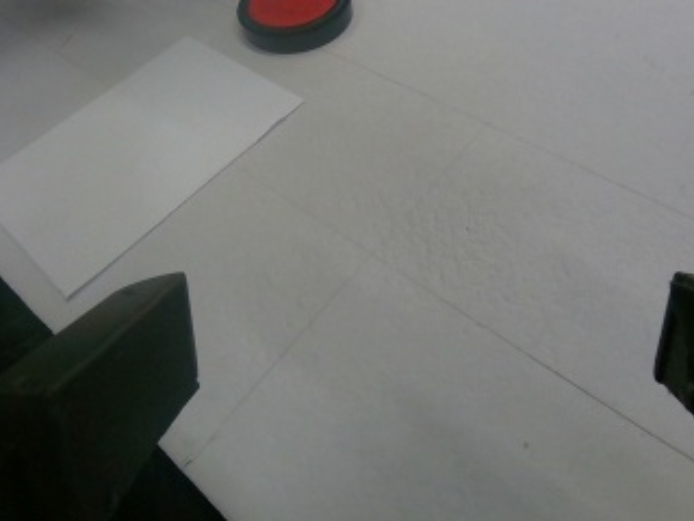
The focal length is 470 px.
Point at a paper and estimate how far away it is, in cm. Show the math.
Position in the image: (83, 192)
Edge pixels: (19, 241), (232, 63)
Size in the image = √((232 − 19)² + (241 − 63)²) = 278 px
True size ≈ 14.5 cm
Distance from the camera = focal length × true size ÷ size in the image = 470 × 14.5 ÷ 278 = 24.5 cm
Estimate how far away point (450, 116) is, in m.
0.239
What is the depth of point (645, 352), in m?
0.171
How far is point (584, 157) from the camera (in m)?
0.219
